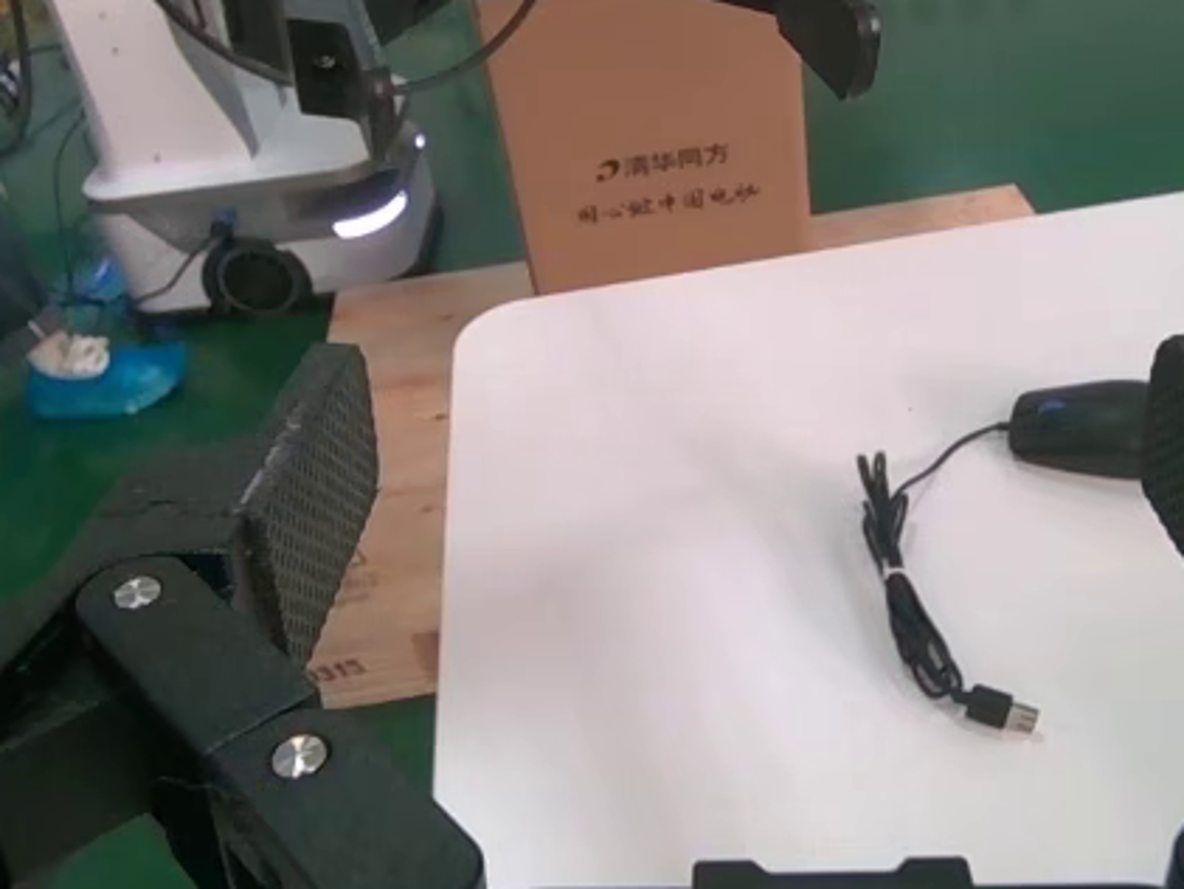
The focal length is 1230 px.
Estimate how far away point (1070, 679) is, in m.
0.570
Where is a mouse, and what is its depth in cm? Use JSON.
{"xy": [1075, 423], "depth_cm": 67.0}
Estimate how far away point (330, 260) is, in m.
2.412
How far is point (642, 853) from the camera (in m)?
0.520
